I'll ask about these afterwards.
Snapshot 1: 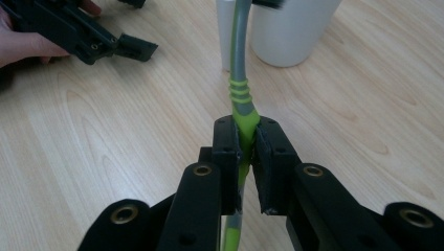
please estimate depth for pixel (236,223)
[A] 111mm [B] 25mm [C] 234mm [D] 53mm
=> A
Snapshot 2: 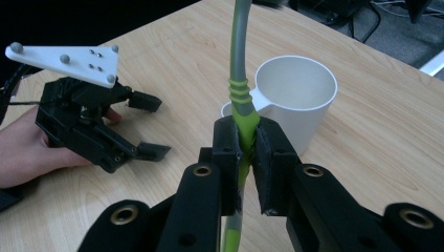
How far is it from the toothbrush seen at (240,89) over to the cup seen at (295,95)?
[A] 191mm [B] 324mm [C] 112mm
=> A
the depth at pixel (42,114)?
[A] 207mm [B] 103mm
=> A
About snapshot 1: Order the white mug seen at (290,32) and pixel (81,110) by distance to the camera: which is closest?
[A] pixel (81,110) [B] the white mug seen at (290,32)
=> B
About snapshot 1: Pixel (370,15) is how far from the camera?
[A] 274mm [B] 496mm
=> A
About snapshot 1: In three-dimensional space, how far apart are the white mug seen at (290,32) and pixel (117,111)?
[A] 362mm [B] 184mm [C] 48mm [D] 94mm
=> B
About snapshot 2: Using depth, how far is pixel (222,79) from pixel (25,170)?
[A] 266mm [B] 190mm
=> A
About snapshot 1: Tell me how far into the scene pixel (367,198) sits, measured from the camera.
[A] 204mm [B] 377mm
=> A
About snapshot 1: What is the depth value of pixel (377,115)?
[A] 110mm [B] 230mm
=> B
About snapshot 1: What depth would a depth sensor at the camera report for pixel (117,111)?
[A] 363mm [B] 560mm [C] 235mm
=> C
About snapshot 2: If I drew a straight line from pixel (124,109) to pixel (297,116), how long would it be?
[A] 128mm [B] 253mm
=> B
